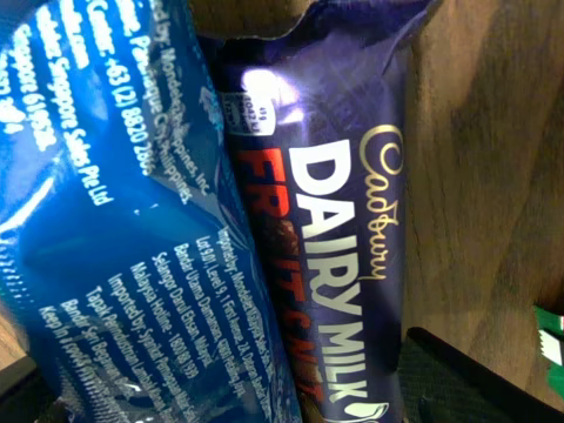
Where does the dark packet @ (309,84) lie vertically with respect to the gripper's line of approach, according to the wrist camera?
2.5 in up
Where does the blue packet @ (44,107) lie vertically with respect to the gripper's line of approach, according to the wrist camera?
2.5 in up
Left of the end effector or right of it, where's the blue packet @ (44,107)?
left
